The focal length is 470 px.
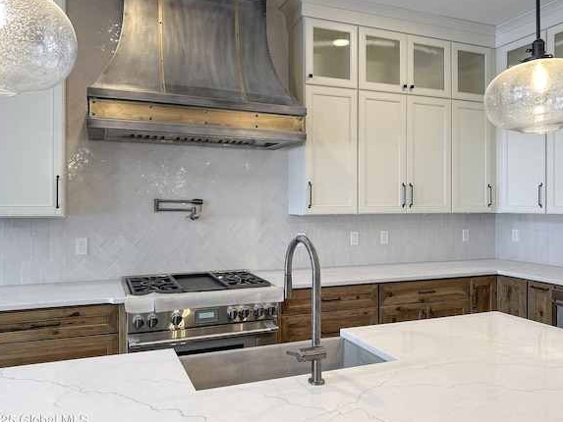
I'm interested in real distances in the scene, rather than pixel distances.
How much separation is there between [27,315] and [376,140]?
2.46 m

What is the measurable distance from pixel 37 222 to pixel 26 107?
0.72m

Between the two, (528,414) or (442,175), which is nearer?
(528,414)

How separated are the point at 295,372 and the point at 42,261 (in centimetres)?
202

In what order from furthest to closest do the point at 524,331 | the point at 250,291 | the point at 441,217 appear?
the point at 441,217 → the point at 250,291 → the point at 524,331

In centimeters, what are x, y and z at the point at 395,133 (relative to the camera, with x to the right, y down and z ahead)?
(85, -58, 351)

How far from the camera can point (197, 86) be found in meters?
2.81

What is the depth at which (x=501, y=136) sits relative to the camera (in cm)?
384

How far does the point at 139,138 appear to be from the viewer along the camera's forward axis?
2.93m

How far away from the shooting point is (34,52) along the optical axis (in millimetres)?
987

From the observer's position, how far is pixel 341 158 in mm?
3341

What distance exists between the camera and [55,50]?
1.02 meters

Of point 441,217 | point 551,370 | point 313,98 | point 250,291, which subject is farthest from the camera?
point 441,217

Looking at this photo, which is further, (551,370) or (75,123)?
(75,123)

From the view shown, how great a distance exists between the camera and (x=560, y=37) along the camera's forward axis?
3.31 m

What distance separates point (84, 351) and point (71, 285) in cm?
56

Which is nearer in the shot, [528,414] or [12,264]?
[528,414]

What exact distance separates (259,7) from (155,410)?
8.82 feet

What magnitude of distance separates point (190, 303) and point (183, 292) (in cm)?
8

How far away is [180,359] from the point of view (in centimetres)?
153

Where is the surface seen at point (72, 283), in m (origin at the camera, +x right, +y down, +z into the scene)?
(-1.30, 0.45, 2.95)

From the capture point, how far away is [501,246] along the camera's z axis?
420cm

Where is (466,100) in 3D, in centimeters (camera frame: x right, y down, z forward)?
(148, -88, 374)
